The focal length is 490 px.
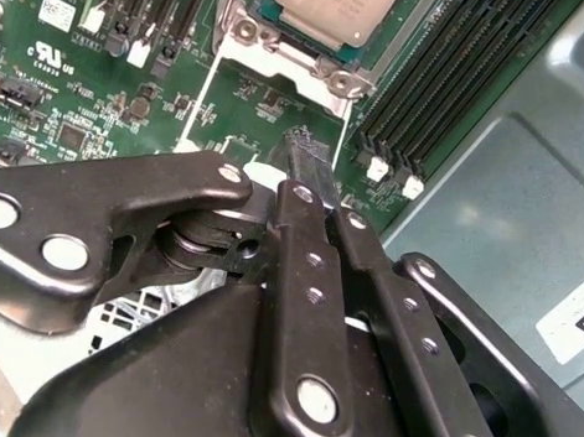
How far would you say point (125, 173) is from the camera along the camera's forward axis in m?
0.094

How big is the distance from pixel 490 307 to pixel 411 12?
4.72 inches

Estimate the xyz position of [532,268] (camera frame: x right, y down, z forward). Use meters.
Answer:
(0.083, 0.017, 0.176)

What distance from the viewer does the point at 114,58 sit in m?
0.205

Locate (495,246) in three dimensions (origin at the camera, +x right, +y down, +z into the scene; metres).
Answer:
(0.078, 0.011, 0.195)

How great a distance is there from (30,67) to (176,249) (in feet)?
0.491

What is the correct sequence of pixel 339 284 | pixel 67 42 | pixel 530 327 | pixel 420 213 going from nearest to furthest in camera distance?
pixel 339 284, pixel 530 327, pixel 67 42, pixel 420 213

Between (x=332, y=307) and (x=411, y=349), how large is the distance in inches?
0.61

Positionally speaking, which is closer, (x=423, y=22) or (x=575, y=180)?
(x=575, y=180)

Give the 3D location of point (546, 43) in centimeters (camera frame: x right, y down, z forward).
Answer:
(10.8, -7.5, 21.2)

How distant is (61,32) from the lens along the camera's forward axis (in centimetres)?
19.8

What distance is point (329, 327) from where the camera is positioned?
81 millimetres

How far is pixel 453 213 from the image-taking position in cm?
22.7

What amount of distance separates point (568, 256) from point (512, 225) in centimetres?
2.9

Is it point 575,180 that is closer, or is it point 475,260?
point 575,180

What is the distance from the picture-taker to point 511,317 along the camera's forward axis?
0.575ft

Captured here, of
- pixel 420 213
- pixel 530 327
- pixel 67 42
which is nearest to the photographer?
pixel 530 327

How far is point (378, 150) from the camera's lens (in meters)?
0.225

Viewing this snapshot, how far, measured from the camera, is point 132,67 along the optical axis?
0.208 m

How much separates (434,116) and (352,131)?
3.7 centimetres

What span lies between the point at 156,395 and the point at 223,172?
0.062 m

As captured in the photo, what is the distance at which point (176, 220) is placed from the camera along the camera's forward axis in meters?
0.108
